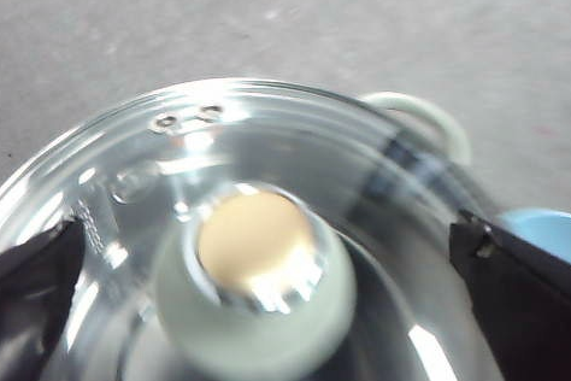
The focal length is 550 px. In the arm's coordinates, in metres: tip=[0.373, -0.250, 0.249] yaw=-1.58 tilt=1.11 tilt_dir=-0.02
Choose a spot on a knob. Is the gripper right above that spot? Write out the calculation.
Knob: pixel (255, 282)
Going straight down, the gripper lands at: (265, 332)
Error right in the picture ≈ -0.004 m
Error up in the picture ≈ 0.006 m
Picture right, in the arm's axes = (cos(yaw), sin(yaw)) = (cos(-1.58), sin(-1.58)) = (-0.009, -1.000)
Picture up, in the arm's axes = (-sin(yaw), cos(yaw)) = (1.000, -0.009)
Move = error right × picture right + error up × picture up = -0.004 × (-0.009, -1.000) + 0.006 × (1.000, -0.009) = (0.006, 0.004) m
New position = tip + move = (0.373, -0.250) + (0.006, 0.004) = (0.379, -0.246) m
Distance to move = √(0.006² + 0.004²) = 0.007 m
Lined up (within 0.02 m)? 0.007 < 0.02, so yes
